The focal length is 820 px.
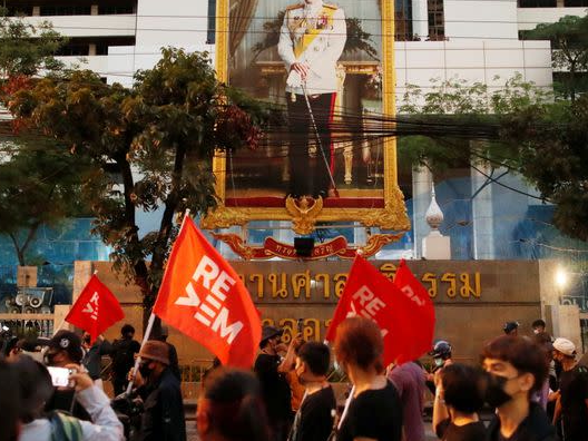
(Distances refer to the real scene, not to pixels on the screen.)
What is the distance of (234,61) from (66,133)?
1033cm

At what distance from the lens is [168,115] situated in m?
13.3

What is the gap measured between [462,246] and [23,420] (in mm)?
37143

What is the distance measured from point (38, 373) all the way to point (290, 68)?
20067mm

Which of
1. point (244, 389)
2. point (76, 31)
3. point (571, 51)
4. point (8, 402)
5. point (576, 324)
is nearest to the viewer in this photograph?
point (8, 402)

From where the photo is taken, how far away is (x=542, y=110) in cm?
1792

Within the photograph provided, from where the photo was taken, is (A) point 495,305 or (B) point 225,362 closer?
(B) point 225,362

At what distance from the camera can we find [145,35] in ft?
145

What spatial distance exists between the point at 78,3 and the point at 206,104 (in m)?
41.9

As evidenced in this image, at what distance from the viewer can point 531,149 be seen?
1826 centimetres

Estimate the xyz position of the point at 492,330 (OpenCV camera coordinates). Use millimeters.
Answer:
(4361, 2407, 17814)

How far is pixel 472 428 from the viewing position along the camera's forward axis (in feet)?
13.8

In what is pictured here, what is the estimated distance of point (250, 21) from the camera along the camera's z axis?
23.5 metres

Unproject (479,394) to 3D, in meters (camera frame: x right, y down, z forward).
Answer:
(0.98, 0.92, 4.30)

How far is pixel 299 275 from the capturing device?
60.0 ft

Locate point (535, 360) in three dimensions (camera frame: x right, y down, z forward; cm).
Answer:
(107, 62, 359)

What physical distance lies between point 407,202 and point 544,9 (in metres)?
15.6

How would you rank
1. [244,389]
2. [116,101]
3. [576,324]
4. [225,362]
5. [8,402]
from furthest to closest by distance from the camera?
1. [576,324]
2. [116,101]
3. [225,362]
4. [244,389]
5. [8,402]

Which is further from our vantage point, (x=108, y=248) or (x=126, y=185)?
(x=108, y=248)

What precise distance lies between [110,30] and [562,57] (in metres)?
26.2

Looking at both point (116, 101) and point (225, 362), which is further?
point (116, 101)

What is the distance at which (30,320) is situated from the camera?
19.1 m

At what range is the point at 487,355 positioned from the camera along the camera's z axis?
3.81 m
